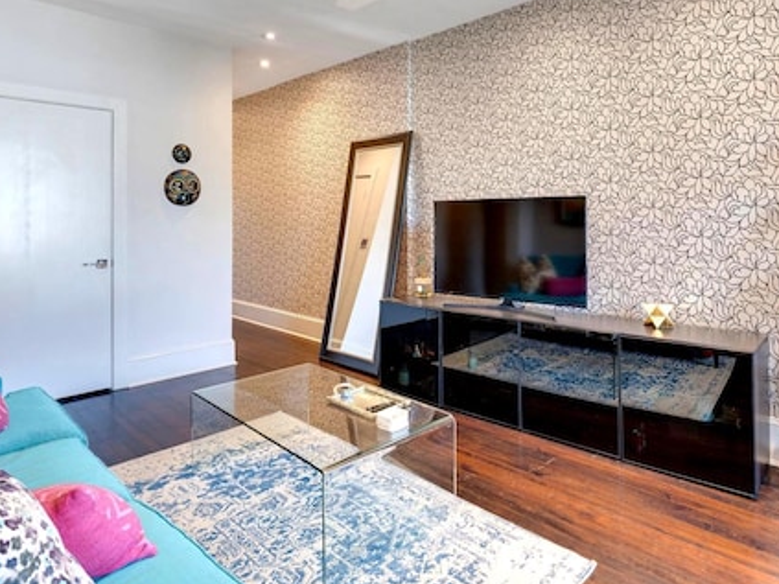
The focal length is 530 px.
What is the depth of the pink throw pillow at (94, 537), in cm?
120.7
